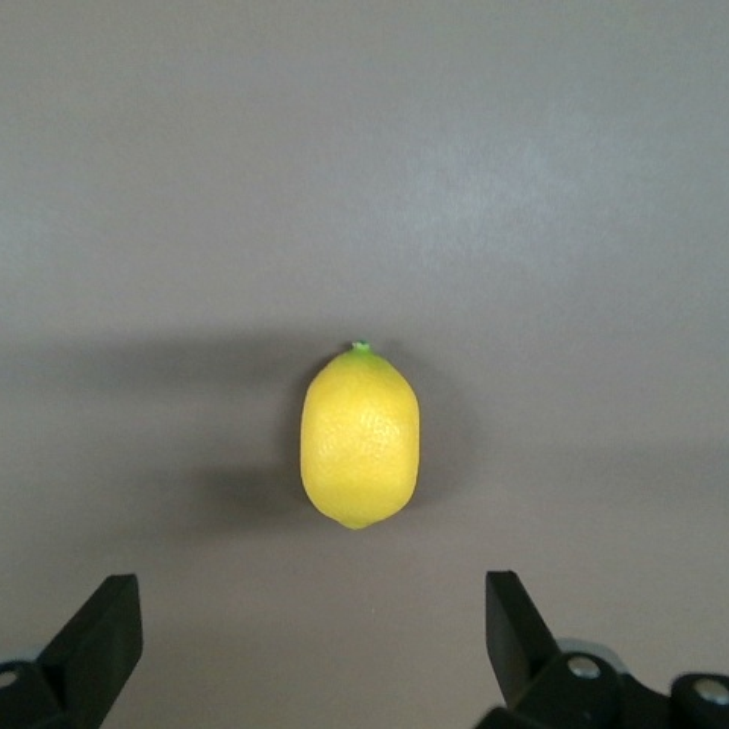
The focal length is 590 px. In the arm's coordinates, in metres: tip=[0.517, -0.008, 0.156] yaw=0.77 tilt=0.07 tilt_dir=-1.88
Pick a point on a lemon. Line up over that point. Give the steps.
Lemon: pixel (360, 413)
Spot straight below the gripper: (340, 464)
Offset right in the picture ≈ 0.010 m
Offset up in the picture ≈ 0.023 m
Picture right, in the arm's axes = (cos(yaw), sin(yaw)) = (cos(0.77), sin(0.77)) = (0.718, 0.696)
Picture up, in the arm's axes = (-sin(yaw), cos(yaw)) = (-0.696, 0.718)
Move = offset right × picture right + offset up × picture up = 0.010 × (0.718, 0.696) + 0.023 × (-0.696, 0.718) = (-0.009, 0.023) m
New position = tip + move = (0.517, -0.008) + (-0.009, 0.023) = (0.508, 0.015) m
Length of the move = √((-0.009)² + 0.023²) = 0.025 m
Lined up already (within 0.02 m)? 0.025 ≥ 0.02, so no
